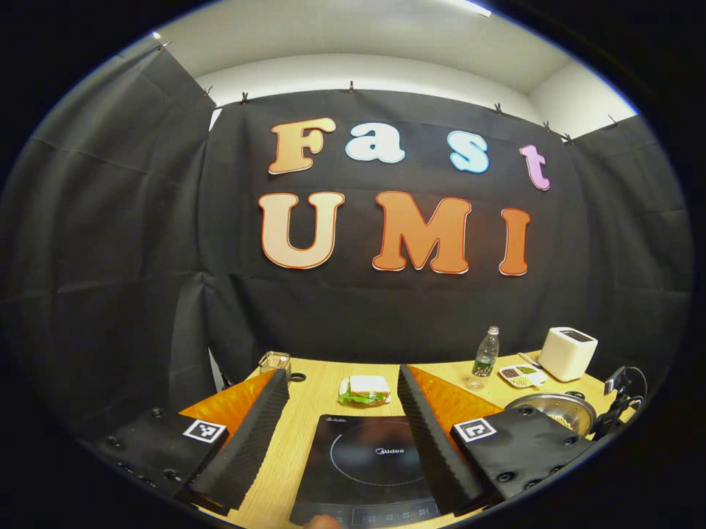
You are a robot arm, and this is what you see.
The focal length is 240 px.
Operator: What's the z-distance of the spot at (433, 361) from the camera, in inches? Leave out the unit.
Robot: 31.7
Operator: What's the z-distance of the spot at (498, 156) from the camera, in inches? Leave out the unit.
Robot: 30.4
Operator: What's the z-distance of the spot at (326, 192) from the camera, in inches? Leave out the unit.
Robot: 31.6
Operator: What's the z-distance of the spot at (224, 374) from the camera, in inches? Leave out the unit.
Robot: 30.1
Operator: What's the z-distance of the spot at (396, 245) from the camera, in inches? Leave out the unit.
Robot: 31.5
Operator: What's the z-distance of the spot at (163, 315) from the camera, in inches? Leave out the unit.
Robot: 20.5
